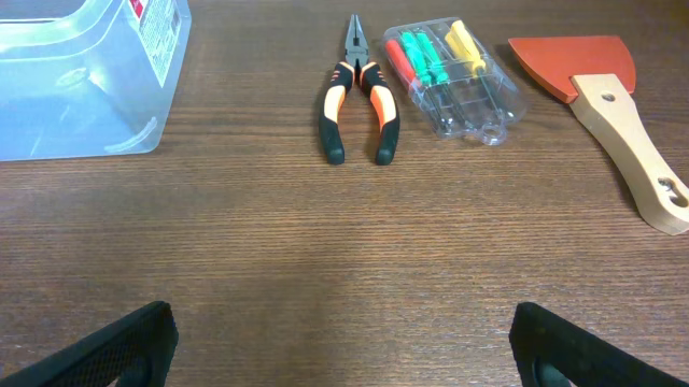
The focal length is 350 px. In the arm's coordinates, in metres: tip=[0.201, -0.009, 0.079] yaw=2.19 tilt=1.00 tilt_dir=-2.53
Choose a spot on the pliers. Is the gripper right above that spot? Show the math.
Pliers: pixel (360, 70)
Where the gripper would land: (337, 363)
Offset right in the image ≈ 0.014 m
Offset up in the image ≈ 0.210 m
Image right, in the arm's axes = (cos(yaw), sin(yaw)) = (cos(2.19), sin(2.19)) = (-0.580, 0.814)
Image up, in the arm's axes = (-sin(yaw), cos(yaw)) = (-0.814, -0.580)
Move = offset right · image right + offset up · image up = 0.014 · (-0.580, 0.814) + 0.210 · (-0.814, -0.580) = (-0.179, -0.110) m
Goal = tip + move = (0.201, -0.009) + (-0.179, -0.110) = (0.022, -0.119) m
Length of the move = √((-0.179)² + (-0.110)²) = 0.210 m
Lined up (within 0.02 m)? 0.210 ≥ 0.02, so no
